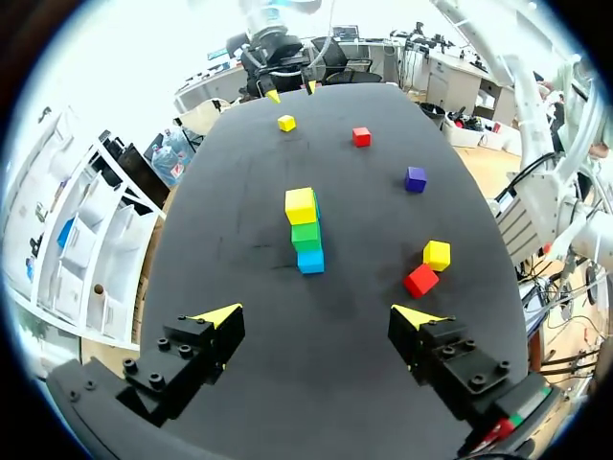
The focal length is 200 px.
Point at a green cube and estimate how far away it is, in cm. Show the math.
Pixel: (305, 234)
Endpoints: (291, 239), (320, 235)
Apparent span = sqrt((320 - 291)**2 + (239 - 235)**2) = 29 px
True span ~ 3.4 cm
Distance from the camera = focal length * true span / apparent span = 200 * 3.4 / 29 = 23.4 cm
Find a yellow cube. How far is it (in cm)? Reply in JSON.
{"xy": [437, 253], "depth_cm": 22.6}
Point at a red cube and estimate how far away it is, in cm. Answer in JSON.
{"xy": [422, 280], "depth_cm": 21.4}
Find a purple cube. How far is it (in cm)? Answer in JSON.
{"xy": [416, 179], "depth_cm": 29.0}
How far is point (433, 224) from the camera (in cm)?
27.9
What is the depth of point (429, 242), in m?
0.24
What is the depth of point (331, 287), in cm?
25.7
